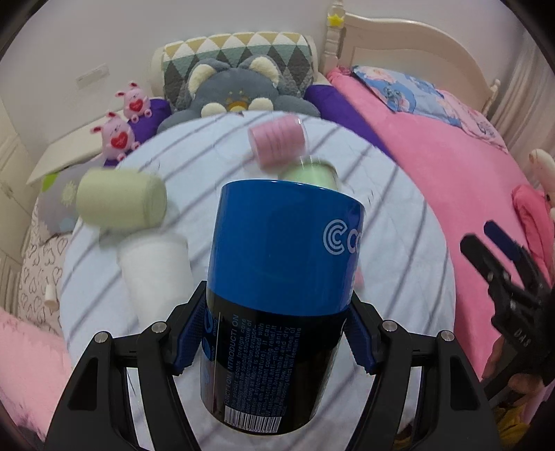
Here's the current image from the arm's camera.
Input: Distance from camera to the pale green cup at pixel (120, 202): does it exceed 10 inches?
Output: no
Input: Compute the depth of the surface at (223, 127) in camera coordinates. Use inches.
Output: 13.4 inches
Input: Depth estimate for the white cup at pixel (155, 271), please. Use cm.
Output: 14.5 centimetres
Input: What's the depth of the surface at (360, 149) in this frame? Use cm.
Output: 32.7 centimetres
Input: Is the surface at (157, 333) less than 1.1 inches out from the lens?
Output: no
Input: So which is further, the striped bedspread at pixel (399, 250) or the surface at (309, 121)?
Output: the surface at (309, 121)
